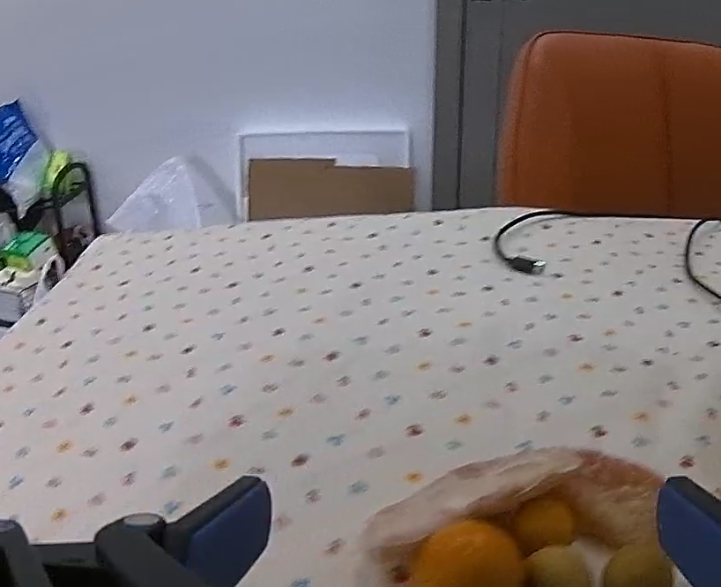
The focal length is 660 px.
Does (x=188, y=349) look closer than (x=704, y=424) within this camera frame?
No

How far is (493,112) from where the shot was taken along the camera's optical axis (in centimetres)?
164.4

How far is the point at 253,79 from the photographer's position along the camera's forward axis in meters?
1.67

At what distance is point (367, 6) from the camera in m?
1.57

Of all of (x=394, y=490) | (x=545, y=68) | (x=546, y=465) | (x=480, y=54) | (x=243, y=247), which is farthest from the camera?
(x=480, y=54)

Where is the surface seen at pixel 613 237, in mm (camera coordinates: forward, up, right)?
(498, 46, 201)

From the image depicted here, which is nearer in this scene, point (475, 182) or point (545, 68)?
point (545, 68)

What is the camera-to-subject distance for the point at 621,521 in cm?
22.6

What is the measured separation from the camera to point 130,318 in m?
0.42

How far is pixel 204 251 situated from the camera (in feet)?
1.68

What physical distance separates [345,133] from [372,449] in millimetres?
1486

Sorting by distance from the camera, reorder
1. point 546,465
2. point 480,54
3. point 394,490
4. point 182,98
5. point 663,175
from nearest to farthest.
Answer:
point 546,465 < point 394,490 < point 663,175 < point 480,54 < point 182,98

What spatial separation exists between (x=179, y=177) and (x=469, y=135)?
0.76 metres

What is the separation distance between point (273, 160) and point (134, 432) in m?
1.45

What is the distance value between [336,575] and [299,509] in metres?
0.04

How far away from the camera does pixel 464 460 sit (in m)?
0.28

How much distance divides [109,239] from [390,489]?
1.278 ft

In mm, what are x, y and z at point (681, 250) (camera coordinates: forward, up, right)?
(480, 37, 255)

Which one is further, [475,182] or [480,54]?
[475,182]

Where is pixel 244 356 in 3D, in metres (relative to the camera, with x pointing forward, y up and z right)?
(0.372, -0.035, -0.067)

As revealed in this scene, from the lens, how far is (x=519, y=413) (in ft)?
1.01

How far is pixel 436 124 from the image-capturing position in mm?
1672

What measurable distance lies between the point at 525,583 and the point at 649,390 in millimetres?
159
